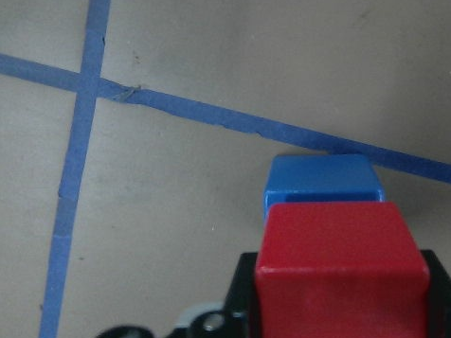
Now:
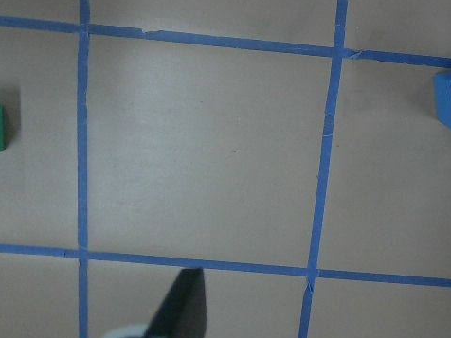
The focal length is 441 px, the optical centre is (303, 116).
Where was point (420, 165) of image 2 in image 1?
hidden
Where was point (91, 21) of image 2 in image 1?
out of view
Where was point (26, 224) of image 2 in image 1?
out of view
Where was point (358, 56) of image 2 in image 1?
[128, 97]
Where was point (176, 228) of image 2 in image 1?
out of view
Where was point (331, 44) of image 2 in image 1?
[75, 68]
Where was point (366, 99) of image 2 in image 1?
[139, 182]
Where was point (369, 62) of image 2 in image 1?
[148, 114]
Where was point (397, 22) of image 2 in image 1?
[210, 44]
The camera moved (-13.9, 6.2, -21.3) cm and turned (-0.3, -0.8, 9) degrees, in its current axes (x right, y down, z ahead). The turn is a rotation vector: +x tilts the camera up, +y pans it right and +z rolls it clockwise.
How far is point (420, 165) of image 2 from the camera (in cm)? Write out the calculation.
Match in image 1: hidden, so can't triangulate
Depth by eye ~ 45.8 cm
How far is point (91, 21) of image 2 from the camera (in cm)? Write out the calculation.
Match in image 1: out of view, so can't triangulate
Depth by eye ~ 42.1 cm
